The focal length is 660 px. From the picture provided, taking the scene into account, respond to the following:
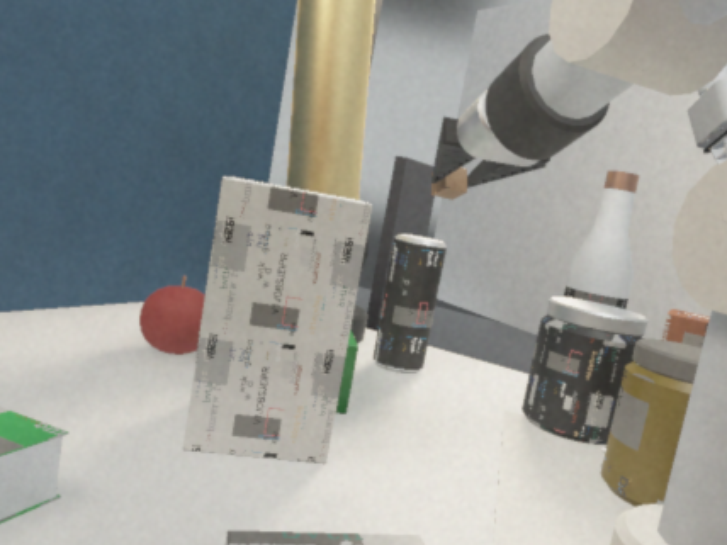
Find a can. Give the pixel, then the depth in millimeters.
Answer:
(408, 303), 641 millimeters

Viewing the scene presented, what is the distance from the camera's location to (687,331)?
2317 millimetres

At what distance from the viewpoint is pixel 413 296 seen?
0.640 m

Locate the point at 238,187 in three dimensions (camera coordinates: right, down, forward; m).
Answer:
(-0.069, -0.047, 0.377)

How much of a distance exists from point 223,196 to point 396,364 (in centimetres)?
32.2

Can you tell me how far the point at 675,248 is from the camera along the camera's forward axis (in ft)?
0.953

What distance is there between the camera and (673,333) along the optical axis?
7.675ft

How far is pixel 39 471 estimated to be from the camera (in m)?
0.308

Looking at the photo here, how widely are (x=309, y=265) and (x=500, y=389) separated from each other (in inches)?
13.29

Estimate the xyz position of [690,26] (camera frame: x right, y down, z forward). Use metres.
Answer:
(0.158, -0.119, 0.313)

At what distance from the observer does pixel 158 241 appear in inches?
30.53

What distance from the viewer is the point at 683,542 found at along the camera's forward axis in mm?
279

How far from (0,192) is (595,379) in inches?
20.95

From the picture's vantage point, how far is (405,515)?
1.167 feet

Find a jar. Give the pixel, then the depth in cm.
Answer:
(580, 367), 51.2 cm
